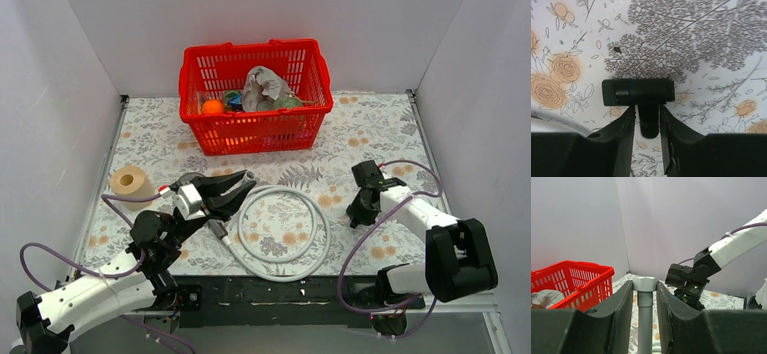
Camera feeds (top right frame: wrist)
Query: Is the black T-shaped threaded fitting seen at [637, 92] left or right of the gripper, and by how much?
Result: 0.3 inches to the left.
Query: Estimate depth: the black T-shaped threaded fitting seen at [637, 92].
Result: 5.0 inches.
